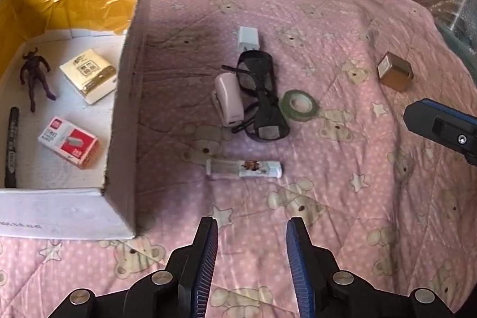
| closer: the white plug @ (248, 38) or the small tube @ (244, 168) | small tube |
| the cream packet @ (89, 74) distance from the dark figurine @ (36, 72) (m) | 0.10 |
| farther from camera (the dark figurine @ (36, 72) vs the brown cube @ (395, 71)) | brown cube |
| est. distance the small tube @ (244, 168) to the green tape roll @ (299, 104) (m) | 0.13 |
| estimated width of the green tape roll @ (299, 104) (m) | 0.05 |
| depth of the black marker @ (11, 148) (m) | 0.23 |
| Euclidean distance the pale stapler-like case @ (228, 99) to the white plug @ (248, 38) (m) | 0.14 |
| the red-and-white packet @ (70, 142) / the black marker @ (11, 148) distance (m) | 0.08 |
